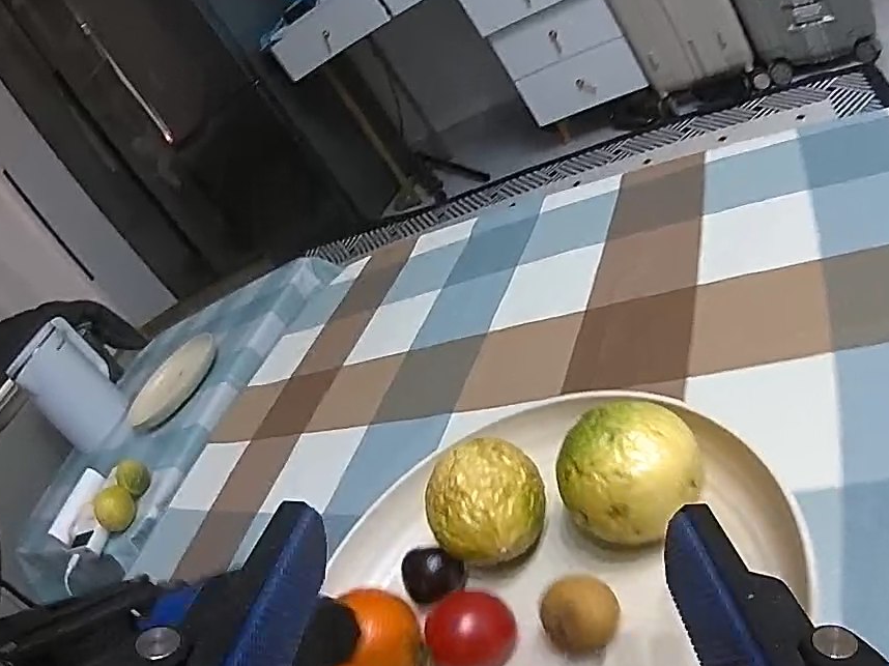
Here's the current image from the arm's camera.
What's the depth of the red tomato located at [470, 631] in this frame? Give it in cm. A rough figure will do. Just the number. 20
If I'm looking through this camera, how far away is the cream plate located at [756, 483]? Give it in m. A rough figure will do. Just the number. 0.19
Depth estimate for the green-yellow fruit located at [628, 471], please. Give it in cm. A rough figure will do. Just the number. 19
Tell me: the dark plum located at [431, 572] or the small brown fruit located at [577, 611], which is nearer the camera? small brown fruit
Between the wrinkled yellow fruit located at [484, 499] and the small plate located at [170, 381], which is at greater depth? small plate
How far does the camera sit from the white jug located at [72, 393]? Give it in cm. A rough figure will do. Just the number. 95
